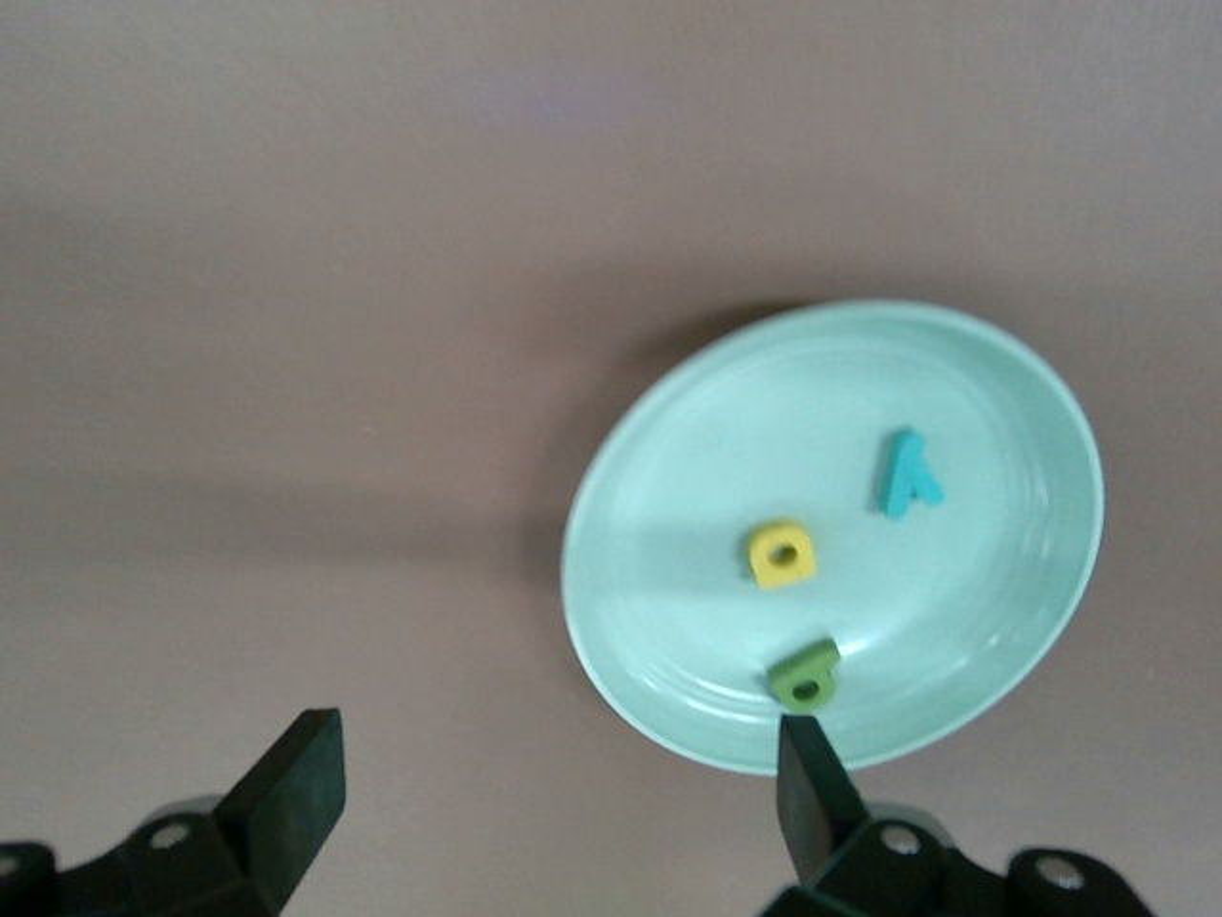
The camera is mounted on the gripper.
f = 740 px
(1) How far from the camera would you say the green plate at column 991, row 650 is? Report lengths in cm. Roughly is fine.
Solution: It's 30 cm away.
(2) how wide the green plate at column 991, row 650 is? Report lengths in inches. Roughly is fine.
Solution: I'd say 8 in.
